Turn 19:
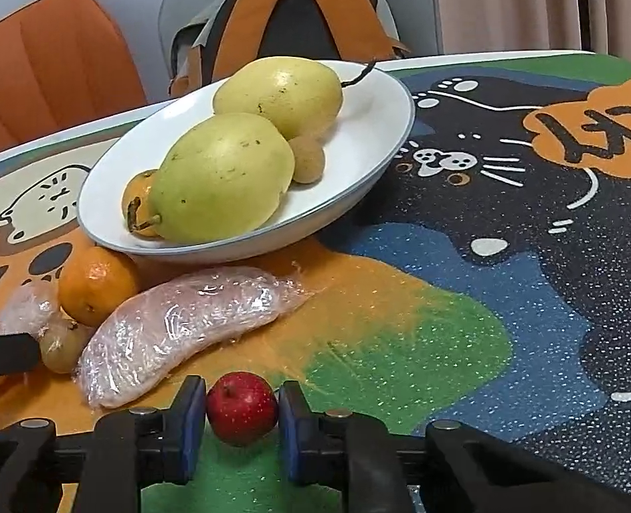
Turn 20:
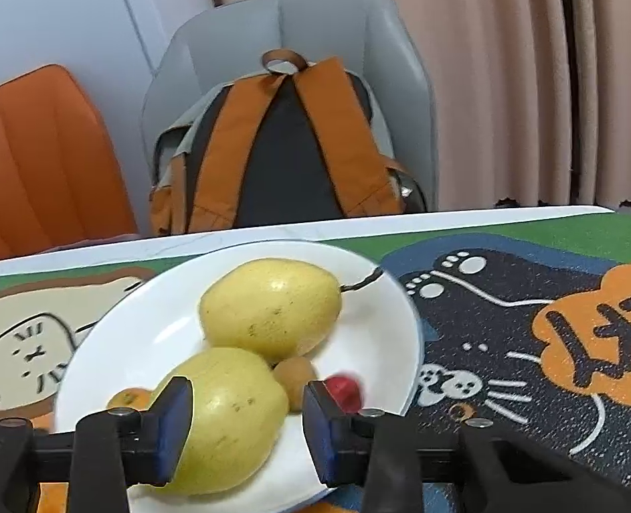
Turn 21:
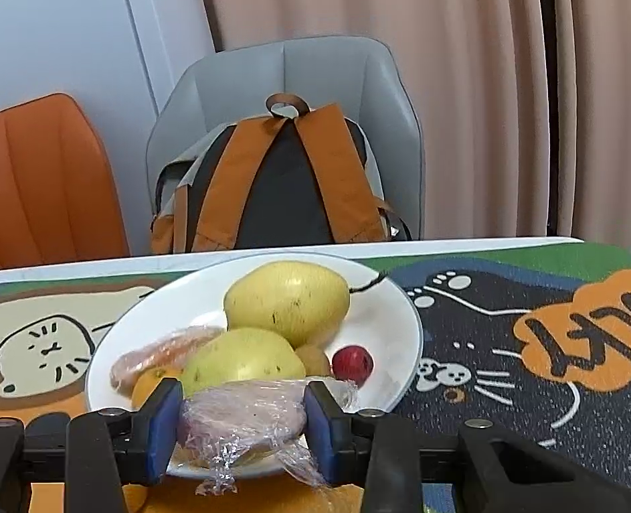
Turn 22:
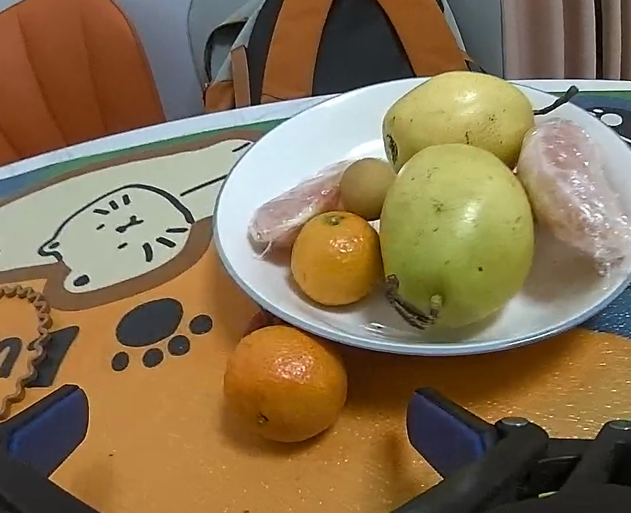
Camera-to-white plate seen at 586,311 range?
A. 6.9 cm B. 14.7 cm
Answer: B
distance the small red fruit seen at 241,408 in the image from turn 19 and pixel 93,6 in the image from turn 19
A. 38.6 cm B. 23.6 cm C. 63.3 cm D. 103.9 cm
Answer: D
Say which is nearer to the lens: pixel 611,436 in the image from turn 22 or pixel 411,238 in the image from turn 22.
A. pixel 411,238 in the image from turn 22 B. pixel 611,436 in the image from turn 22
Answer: B
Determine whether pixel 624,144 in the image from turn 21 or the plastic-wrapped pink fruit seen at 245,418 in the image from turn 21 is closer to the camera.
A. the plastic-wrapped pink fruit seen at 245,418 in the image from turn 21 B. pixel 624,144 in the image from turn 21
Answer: A
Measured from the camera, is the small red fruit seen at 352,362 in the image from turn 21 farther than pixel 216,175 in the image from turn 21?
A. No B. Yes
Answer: A
